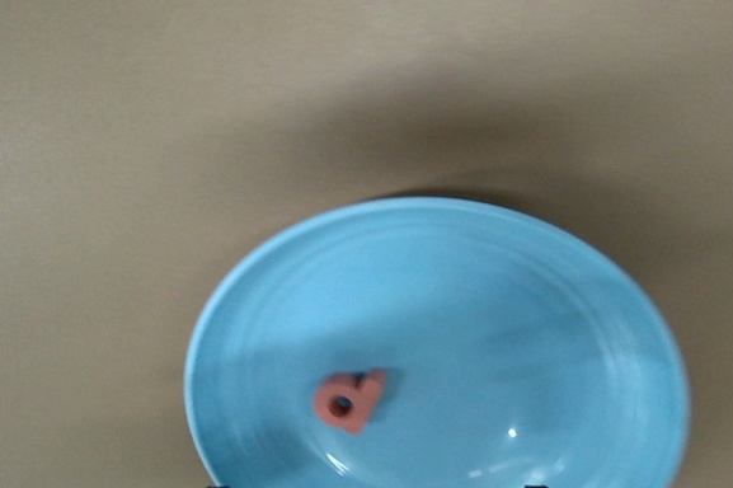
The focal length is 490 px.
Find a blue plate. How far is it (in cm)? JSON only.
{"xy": [531, 365], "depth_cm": 19.8}
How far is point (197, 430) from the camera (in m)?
0.203
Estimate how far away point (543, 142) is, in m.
0.169
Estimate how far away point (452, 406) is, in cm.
21.0
